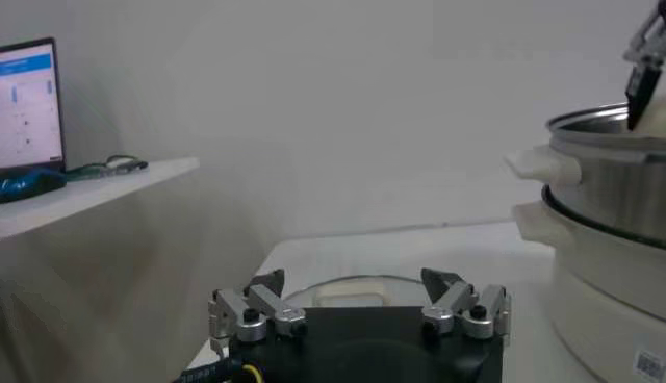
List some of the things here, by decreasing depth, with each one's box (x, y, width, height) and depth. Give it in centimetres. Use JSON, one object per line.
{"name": "laptop", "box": [0, 37, 66, 141], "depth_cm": 62.8}
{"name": "blue computer mouse", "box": [0, 168, 67, 35], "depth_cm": 40.1}
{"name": "stainless steel steamer pot", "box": [507, 104, 159, 144], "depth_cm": 24.6}

